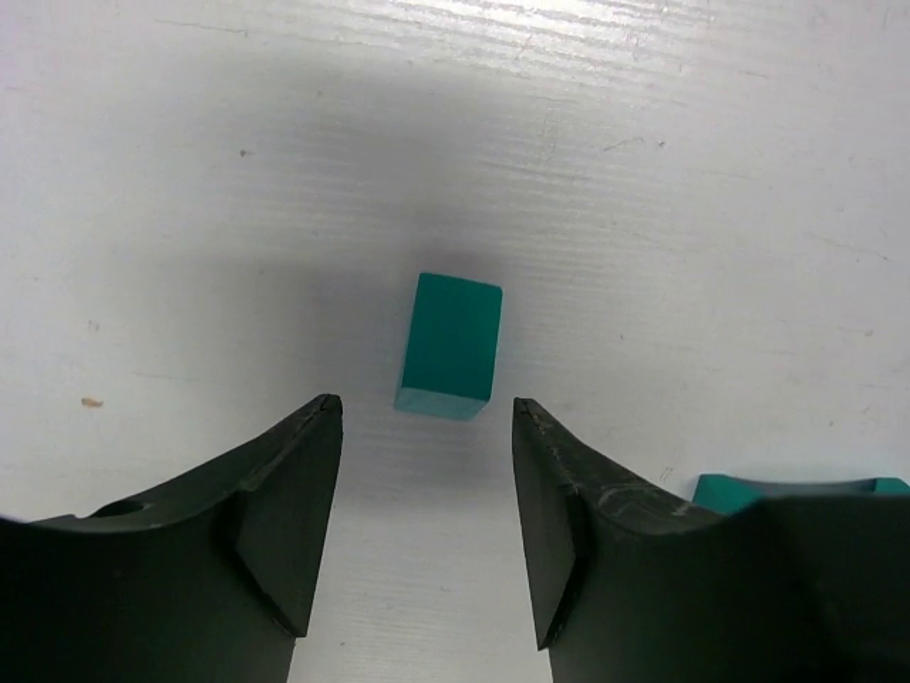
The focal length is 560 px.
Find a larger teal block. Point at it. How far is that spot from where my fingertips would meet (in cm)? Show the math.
Where the fingertips would meet: pixel (424, 409), depth ~ 14.9 cm
Larger teal block: pixel (450, 359), depth ~ 15.7 cm
Ahead = object depth - fingertip depth = 15.7 - 14.9 = 0.8 cm
Right of the fingertips ~ 0.7 cm
Down from the fingertips ~ -1.3 cm
Straight-line distance = sqrt(ahead**2 + right**2 + down**2) = sqrt(0.8**2 + 0.7**2 + (-1.3)**2) = 1.7 cm
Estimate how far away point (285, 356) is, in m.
0.177
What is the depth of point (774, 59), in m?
0.139
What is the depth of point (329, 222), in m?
0.157
